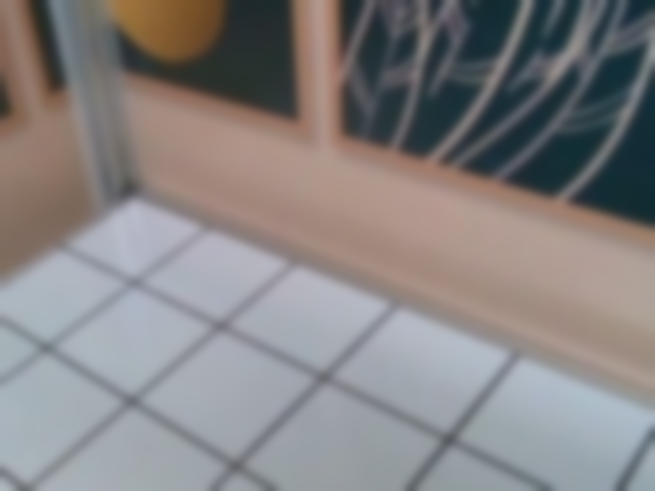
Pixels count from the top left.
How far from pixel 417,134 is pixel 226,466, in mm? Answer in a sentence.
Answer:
As the crow flies, pixel 226,466 to pixel 417,134 is 276 millimetres.
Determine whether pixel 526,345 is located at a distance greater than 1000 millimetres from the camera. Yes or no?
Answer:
no
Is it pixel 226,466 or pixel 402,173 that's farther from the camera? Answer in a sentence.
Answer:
For pixel 226,466 versus pixel 402,173, the deeper object is pixel 402,173.
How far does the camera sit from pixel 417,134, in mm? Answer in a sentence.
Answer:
Looking through the camera, pixel 417,134 is about 636 millimetres away.
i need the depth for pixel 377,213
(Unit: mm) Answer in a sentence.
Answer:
Looking through the camera, pixel 377,213 is about 699 millimetres away.
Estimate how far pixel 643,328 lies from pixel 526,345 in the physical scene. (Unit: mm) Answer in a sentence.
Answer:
Going straight from pixel 526,345 to pixel 643,328 covers 79 millimetres.
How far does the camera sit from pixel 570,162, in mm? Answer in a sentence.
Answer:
Judging by eye, pixel 570,162 is 575 millimetres from the camera.
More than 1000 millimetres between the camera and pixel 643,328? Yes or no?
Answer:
no
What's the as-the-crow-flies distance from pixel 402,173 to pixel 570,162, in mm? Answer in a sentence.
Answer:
Measured point to point, pixel 402,173 and pixel 570,162 are 132 millimetres apart.
